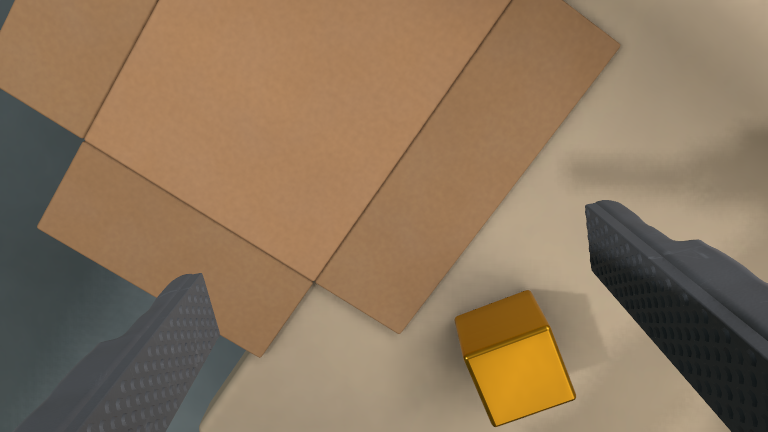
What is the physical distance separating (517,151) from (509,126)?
22 millimetres

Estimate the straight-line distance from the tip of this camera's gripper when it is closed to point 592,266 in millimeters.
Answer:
65

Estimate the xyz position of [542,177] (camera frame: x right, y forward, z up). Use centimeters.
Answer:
(13.1, 50.7, 3.2)

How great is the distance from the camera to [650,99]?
488mm

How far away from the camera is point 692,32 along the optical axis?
0.473 metres

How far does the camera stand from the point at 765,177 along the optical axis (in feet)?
1.662

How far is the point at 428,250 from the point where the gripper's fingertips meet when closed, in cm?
31.2

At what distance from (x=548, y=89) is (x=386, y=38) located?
132mm

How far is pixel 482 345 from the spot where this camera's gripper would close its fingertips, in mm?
294

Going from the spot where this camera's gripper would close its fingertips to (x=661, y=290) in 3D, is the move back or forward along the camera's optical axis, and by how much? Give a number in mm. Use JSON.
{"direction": "back", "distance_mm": 63}

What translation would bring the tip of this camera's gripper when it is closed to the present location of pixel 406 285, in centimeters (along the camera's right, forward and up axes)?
(1.5, 32.0, -4.1)

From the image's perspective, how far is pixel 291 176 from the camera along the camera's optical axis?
50.0 cm

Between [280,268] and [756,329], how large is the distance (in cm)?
44.1

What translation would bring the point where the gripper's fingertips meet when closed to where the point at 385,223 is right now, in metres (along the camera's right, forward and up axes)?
(-0.003, 0.304, 0.012)

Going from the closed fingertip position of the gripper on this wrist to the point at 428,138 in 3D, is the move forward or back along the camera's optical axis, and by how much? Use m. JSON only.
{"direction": "forward", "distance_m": 0.282}

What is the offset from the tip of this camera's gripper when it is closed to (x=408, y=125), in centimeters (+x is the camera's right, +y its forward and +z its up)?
(1.5, 27.9, 9.1)

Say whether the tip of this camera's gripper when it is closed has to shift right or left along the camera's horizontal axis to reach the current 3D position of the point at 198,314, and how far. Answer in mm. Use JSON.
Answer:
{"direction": "left", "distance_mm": 64}

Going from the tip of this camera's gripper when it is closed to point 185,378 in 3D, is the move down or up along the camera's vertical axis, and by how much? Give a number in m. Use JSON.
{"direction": "down", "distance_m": 0.029}

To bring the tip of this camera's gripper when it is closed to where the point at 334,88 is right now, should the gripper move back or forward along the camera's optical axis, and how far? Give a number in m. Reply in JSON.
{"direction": "forward", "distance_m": 0.271}

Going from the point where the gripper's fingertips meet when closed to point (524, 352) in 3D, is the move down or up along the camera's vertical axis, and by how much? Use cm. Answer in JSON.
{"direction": "down", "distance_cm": 8.7}
